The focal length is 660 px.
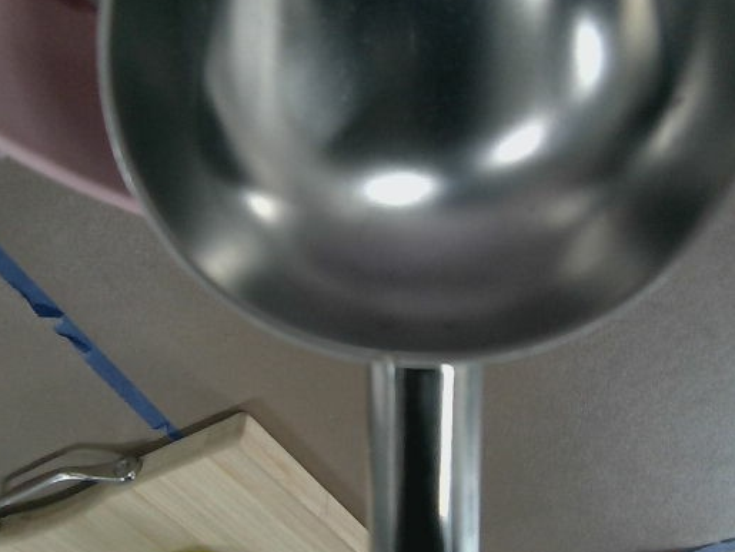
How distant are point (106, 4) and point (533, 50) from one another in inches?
2.81

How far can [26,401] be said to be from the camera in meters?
0.296

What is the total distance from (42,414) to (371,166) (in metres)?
0.253

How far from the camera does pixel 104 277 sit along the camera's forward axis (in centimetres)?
25.3

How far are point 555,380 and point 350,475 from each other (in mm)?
110

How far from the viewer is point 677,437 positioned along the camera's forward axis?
0.296 metres

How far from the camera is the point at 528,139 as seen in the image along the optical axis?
0.373 ft

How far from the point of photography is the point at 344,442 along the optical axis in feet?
0.999

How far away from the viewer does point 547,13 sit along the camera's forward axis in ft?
0.367

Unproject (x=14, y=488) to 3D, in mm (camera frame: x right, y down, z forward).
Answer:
(-177, 107, 325)

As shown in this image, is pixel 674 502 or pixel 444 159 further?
pixel 674 502

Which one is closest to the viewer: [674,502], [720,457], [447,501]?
[447,501]

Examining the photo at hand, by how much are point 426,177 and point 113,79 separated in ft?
0.182

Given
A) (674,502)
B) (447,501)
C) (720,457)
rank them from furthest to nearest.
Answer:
(674,502), (720,457), (447,501)

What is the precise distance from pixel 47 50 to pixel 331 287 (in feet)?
0.272

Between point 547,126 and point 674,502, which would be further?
point 674,502

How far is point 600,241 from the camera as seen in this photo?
4.32 inches

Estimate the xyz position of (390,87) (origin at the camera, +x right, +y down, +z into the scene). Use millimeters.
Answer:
(4, -32, 114)

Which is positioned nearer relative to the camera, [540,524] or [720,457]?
[720,457]

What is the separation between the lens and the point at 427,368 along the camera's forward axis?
10.1 cm

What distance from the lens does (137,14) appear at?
0.111 meters

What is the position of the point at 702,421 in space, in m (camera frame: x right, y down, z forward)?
(0.146, 0.063, 0.289)
